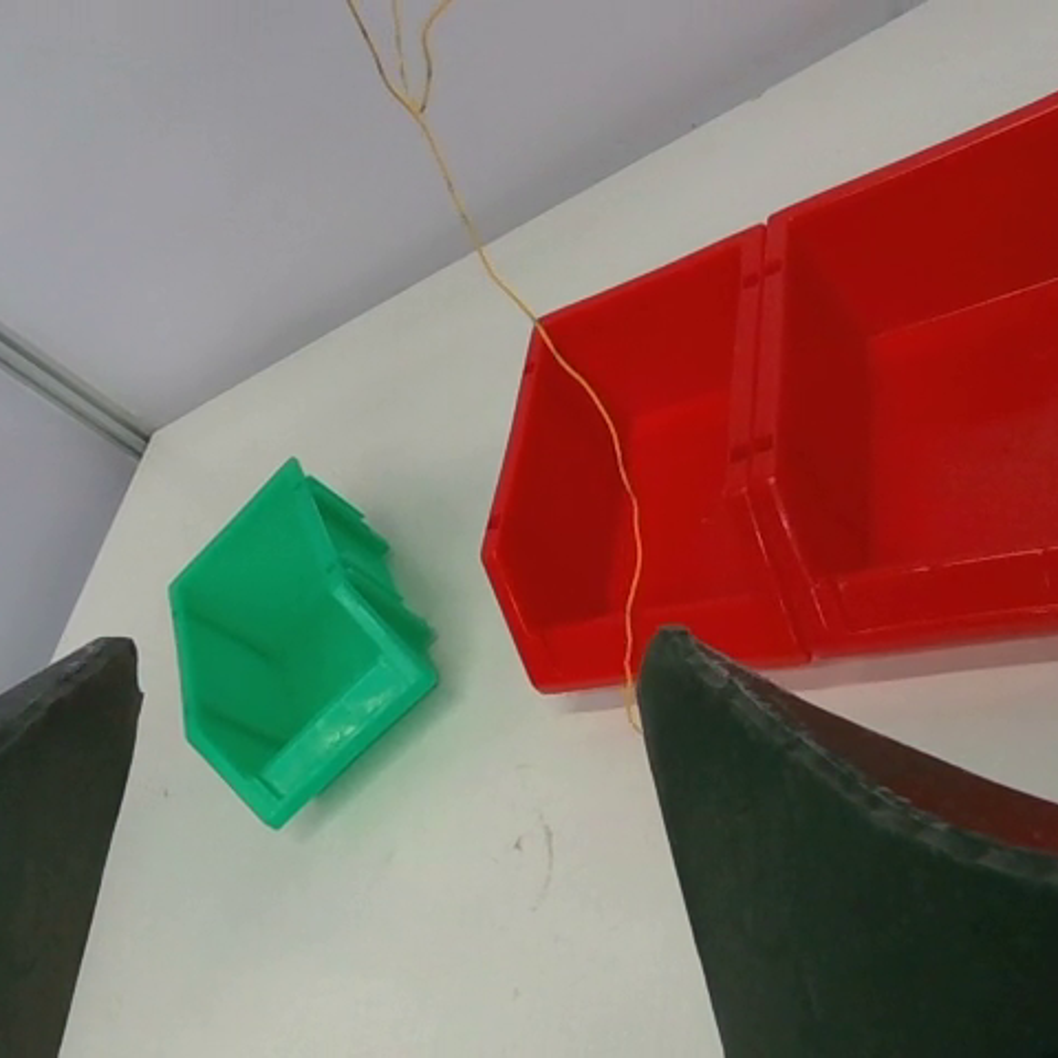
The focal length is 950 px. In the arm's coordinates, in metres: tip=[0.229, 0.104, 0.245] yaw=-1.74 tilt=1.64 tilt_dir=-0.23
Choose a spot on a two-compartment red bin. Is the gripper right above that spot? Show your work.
Two-compartment red bin: at (904, 380)
Going straight down, the gripper lands at: (940, 1021)
Error right in the picture ≈ 0.081 m (measured parallel to the ground, though from here the point appears left of the landing spot)
Error up in the picture ≈ 0.235 m
Picture right, in the arm's axes = (cos(yaw), sin(yaw)) = (cos(-1.74), sin(-1.74)) = (-0.168, -0.986)
Picture up, in the arm's axes = (-sin(yaw), cos(yaw)) = (0.986, -0.168)
Move = error right × picture right + error up × picture up = 0.081 × (-0.168, -0.986) + 0.235 × (0.986, -0.168) = (0.218, -0.119) m
New position = tip + move = (0.229, 0.104) + (0.218, -0.119) = (0.447, -0.015) m
Length of the move = √(0.218² + (-0.119)²) = 0.248 m
Lined up (within 0.02 m)? 0.248 ≥ 0.02, so no
